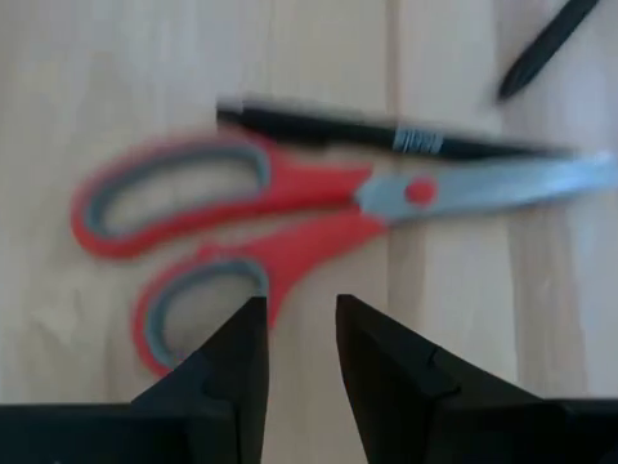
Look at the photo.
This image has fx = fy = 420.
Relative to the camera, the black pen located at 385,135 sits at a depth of 15.3 centimeters.
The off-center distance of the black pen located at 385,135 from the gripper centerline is 3.6 centimeters to the right.
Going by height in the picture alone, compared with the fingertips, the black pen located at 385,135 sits higher.
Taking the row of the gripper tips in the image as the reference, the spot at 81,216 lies above it.
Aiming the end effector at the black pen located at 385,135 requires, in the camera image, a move up.
